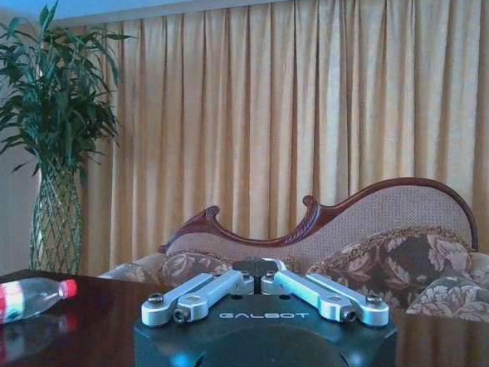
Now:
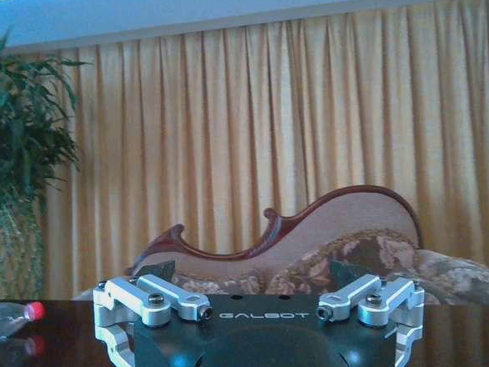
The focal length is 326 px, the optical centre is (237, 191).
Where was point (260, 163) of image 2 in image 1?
[301, 148]
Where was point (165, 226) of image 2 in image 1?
[200, 206]
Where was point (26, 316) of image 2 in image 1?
[59, 293]
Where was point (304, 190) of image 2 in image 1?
[346, 179]
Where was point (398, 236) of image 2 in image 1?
[452, 236]
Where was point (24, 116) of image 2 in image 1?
[69, 89]
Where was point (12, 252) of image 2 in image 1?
[54, 222]
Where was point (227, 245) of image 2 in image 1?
[262, 230]
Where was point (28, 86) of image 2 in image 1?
[74, 59]
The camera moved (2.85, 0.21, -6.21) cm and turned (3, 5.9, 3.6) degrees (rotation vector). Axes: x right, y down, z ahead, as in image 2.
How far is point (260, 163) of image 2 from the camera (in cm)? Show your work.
Same point in image 1: (301, 148)
Lens distortion: small
Without the rotation = (301, 148) rotated by (-3, -5.9, -3.6) degrees = (264, 163)
Parallax in x = 264 − 260 = 4 px, too small to triangulate
Depth ≈ 240.6 cm
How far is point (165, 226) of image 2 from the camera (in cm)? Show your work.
Same point in image 1: (200, 206)
Lens distortion: small
Without the rotation = (200, 206) rotated by (-3, -5.9, -3.6) degrees = (167, 227)
Parallax in x = 167 − 165 = 2 px, too small to triangulate
Depth ≈ 253.9 cm
